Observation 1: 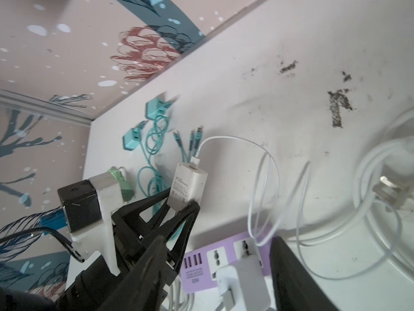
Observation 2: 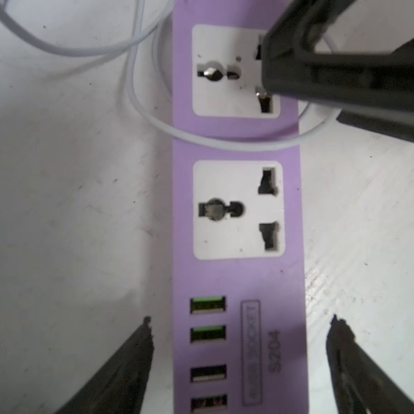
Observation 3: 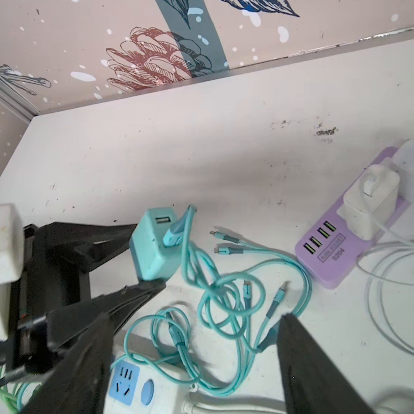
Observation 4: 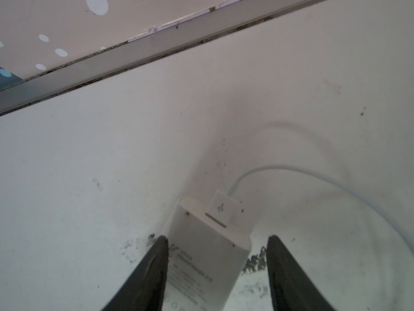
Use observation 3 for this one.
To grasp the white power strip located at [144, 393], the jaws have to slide left.
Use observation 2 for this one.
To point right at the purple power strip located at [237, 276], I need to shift 1 mm to the right and 27 mm up.
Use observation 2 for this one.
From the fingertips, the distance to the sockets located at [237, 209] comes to 49 mm.
